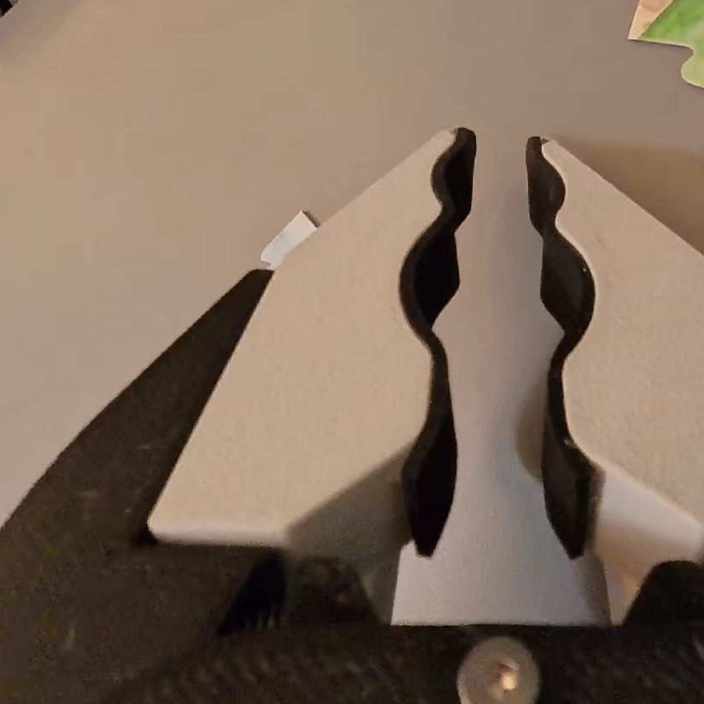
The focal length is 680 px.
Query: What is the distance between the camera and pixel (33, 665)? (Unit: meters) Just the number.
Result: 0.068
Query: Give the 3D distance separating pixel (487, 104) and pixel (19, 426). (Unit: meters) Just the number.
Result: 0.160
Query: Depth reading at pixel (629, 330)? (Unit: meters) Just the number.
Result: 0.082
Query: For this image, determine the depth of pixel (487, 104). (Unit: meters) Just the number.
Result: 0.165
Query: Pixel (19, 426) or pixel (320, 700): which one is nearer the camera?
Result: pixel (320, 700)
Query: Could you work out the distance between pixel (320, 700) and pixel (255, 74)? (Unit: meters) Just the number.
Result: 0.186
